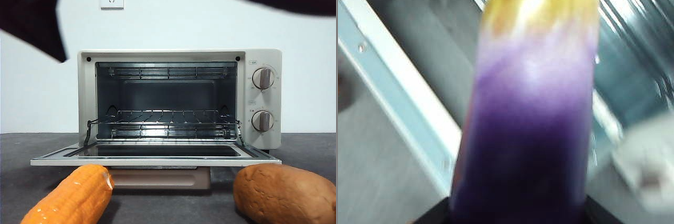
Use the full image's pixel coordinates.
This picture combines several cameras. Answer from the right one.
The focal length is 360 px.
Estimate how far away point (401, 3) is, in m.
0.371
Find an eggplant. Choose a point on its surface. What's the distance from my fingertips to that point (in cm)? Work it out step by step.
Where the fingertips would meet: at (517, 208), depth ≈ 12.3 cm
Eggplant: at (527, 170), depth ≈ 10.1 cm
Forward = object depth − fingertip depth = 10.1 − 12.3 = -2.2 cm
Right of the fingertips ≈ 0.3 cm
Down from the fingertips ≈ -1.6 cm
Distance = √(forward² + right² + down²) = √((-2.2)² + 0.3² + (-1.6)²) = 2.7 cm
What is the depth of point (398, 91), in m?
0.299
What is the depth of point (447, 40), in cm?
37.6
